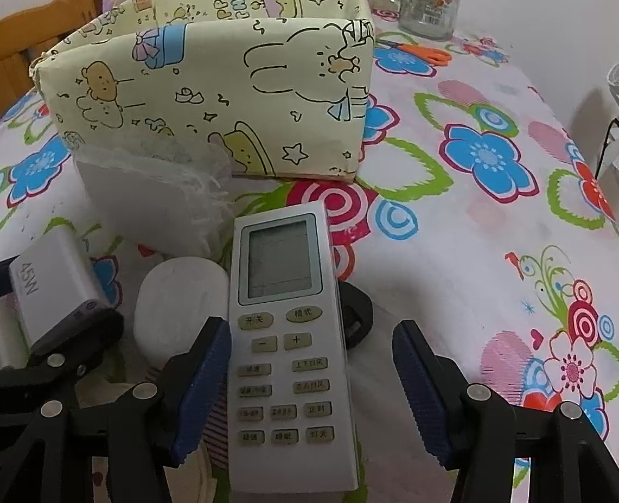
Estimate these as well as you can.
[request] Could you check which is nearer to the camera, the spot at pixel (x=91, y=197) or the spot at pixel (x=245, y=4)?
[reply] the spot at pixel (x=91, y=197)
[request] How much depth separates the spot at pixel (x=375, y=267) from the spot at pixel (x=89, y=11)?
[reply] 25.0cm
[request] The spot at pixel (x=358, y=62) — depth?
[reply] 12.8cm
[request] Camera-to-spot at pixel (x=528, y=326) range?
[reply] 14.3cm
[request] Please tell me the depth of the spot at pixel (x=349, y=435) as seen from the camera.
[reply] 9.0cm
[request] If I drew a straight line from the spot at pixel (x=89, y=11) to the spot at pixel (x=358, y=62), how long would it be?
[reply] 65.6cm
